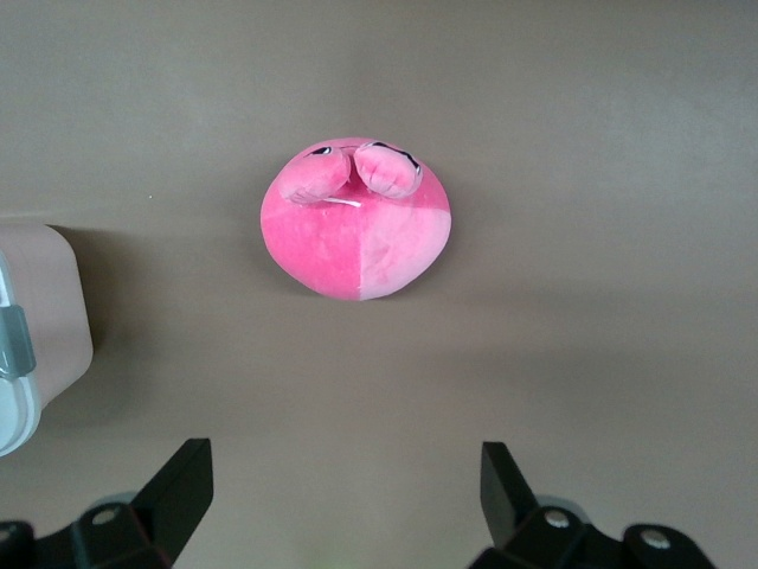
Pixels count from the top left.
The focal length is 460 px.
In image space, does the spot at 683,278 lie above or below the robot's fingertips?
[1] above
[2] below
1
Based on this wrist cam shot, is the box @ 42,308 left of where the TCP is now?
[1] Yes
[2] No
1
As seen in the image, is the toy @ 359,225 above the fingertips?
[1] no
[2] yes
2
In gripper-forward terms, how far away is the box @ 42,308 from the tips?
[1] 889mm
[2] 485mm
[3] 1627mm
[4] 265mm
4
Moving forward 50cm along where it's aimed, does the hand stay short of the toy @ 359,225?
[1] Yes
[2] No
2
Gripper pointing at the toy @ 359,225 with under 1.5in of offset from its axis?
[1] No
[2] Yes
1
